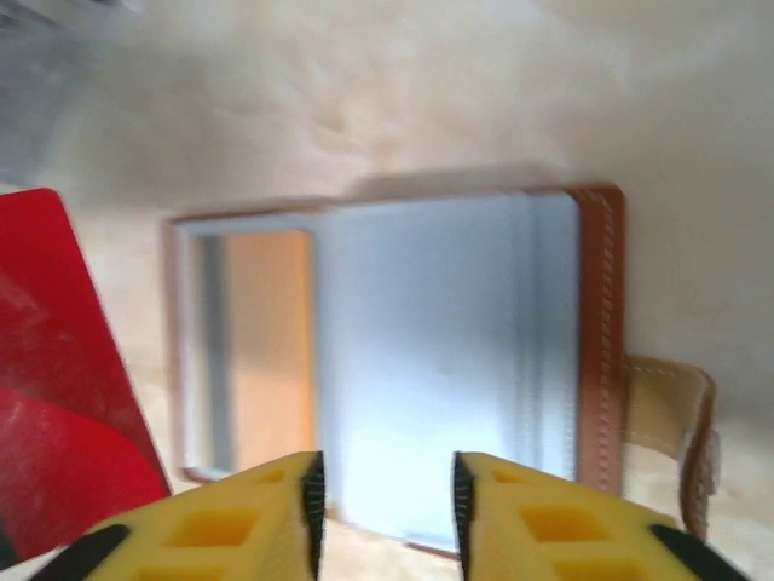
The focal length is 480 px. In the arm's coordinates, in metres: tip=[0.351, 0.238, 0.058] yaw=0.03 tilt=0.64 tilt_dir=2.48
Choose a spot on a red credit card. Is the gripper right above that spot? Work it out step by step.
Red credit card: pixel (61, 363)
Spot straight below the gripper: (461, 421)
Error right in the image ≈ -0.072 m
Error up in the image ≈ 0.019 m
Image right, in the arm's axes = (cos(yaw), sin(yaw)) = (cos(0.03), sin(0.03)) = (1.000, 0.030)
Image up, in the arm's axes = (-sin(yaw), cos(yaw)) = (-0.030, 1.000)
Move = error right × image right + error up × image up = -0.072 × (1.000, 0.030) + 0.019 × (-0.030, 1.000) = (-0.073, 0.017) m
Target = tip + move = (0.351, 0.238) + (-0.073, 0.017) = (0.278, 0.255) m
Length of the move = √((-0.073)² + 0.017²) = 0.075 m
Lined up (within 0.02 m)? 0.075 ≥ 0.02, so no
